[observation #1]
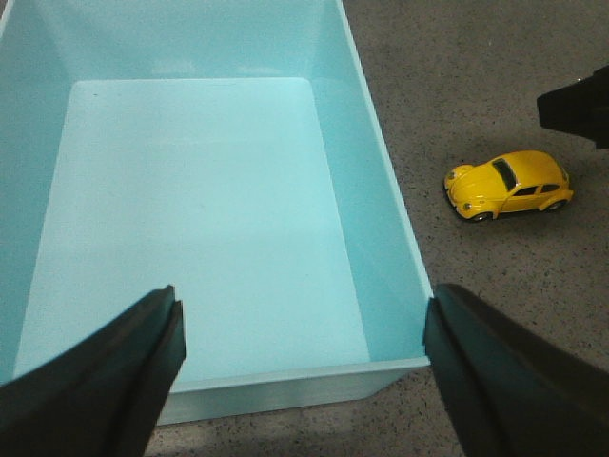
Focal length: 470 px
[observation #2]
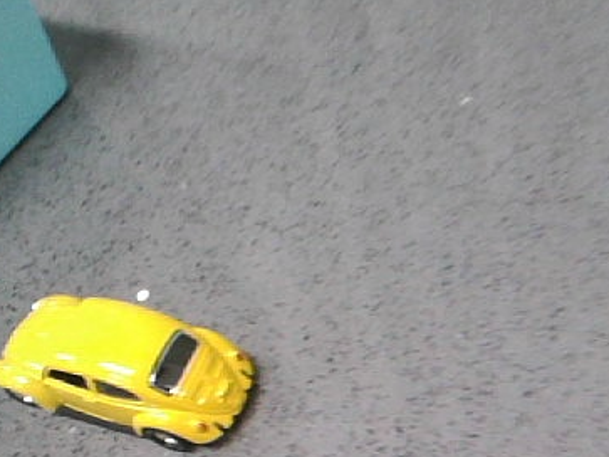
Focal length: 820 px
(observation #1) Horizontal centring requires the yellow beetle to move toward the left.
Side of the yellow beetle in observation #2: left.
